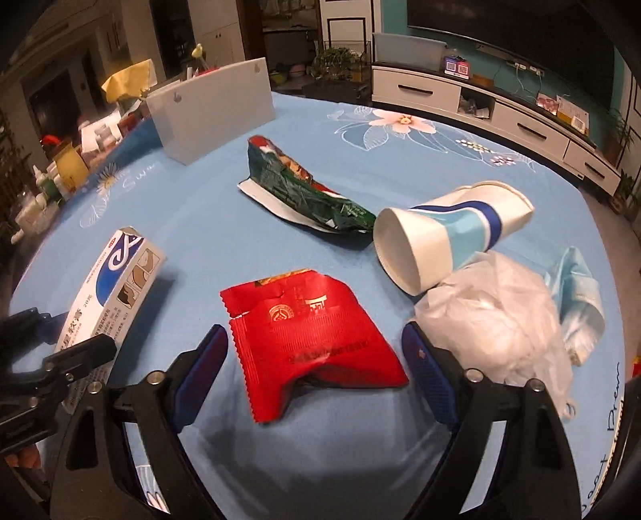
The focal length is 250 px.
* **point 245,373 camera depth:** 10.7 centimetres
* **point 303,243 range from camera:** 18.5 centimetres
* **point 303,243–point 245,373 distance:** 10.6 centimetres
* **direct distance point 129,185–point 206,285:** 28.2 centimetres
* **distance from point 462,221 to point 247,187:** 19.2 centimetres
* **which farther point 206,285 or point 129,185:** point 129,185
